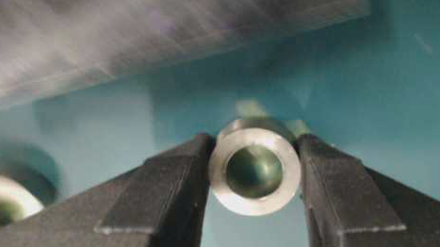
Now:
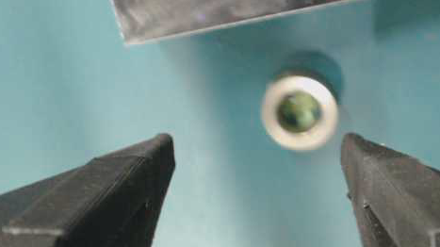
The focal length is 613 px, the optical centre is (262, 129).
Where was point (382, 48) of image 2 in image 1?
[100, 132]
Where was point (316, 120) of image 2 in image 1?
hidden
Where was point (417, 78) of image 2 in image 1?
hidden
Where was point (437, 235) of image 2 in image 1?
on the gripper
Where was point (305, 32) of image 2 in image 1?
[4, 119]
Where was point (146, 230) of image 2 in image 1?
on the gripper
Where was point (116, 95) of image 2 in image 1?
out of view
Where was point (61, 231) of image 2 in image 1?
on the gripper
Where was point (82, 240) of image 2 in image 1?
on the gripper
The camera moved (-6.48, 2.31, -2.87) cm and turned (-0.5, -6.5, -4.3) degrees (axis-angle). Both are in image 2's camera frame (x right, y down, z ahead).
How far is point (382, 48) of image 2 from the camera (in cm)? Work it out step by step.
Same point in image 1: (100, 132)
Lens distortion: small
Corrected for the turn = (100, 132) rotated by (0.5, 6.5, 4.3) degrees = (173, 117)
Disparity in x = 173 - 382 = -209 px
Pixels from centre = 173 - 262 = -89 px
Depth = (focal length * move right - pixels from centre * move ahead) / disparity = (613 * (-6.48) - (-89) * (-2.87)) / (-209) = (-3972.24 - 255.43) / (-209) = -4227.67 / (-209) = 20.2 cm
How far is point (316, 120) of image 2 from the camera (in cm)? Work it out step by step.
Same point in image 1: hidden, so can't triangulate
Depth by eye ~ 20.7 cm
